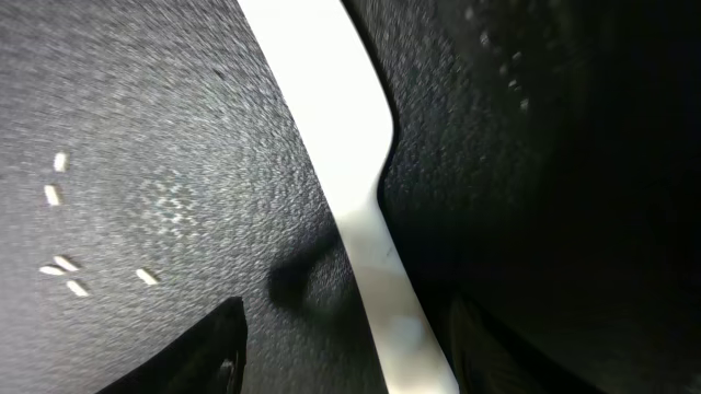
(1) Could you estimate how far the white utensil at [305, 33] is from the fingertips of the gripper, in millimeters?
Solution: 74
